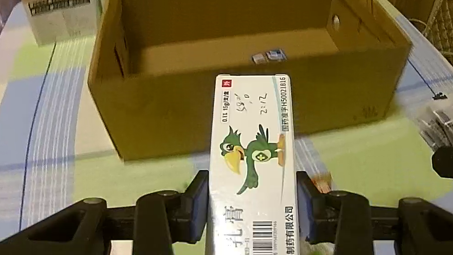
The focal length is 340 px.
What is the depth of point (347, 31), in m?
0.49
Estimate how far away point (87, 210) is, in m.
0.08
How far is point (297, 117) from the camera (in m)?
0.38
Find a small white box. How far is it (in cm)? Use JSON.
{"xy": [254, 212], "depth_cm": 13.4}
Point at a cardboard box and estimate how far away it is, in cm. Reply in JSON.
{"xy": [183, 27], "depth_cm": 51.0}
